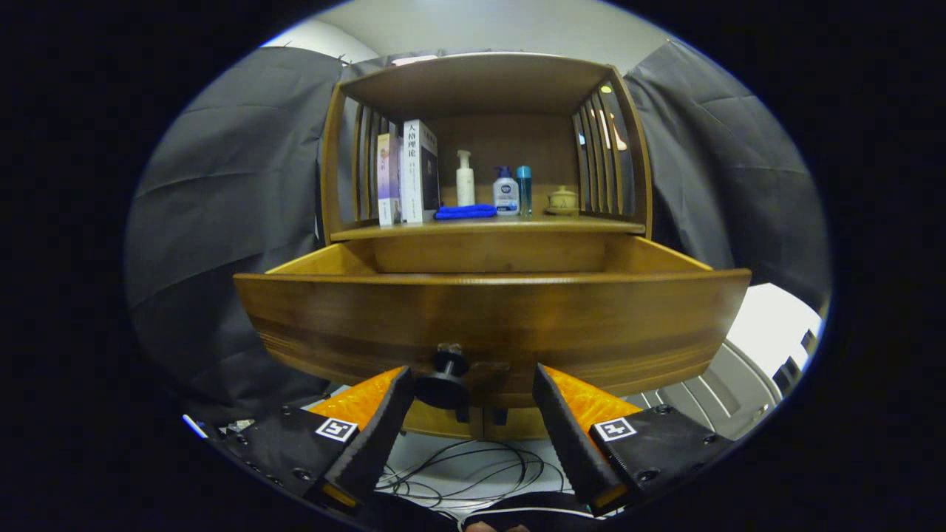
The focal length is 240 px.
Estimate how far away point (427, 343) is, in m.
0.15
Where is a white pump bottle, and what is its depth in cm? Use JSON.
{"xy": [465, 178], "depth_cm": 55.7}
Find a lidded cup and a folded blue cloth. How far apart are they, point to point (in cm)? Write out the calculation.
Lidded cup: pixel (562, 199), depth: about 54.0 cm
Folded blue cloth: pixel (465, 211), depth: about 51.6 cm
Difference in the image plane: about 23.9 cm
Depth difference = 54.0 - 51.6 = 2.4 cm
Total distance = sqrt(difference in the image plane^2 + depth difference^2) = sqrt(23.9^2 + 2.4^2) = 24.0 cm
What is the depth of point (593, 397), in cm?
9.5
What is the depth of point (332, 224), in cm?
37.5
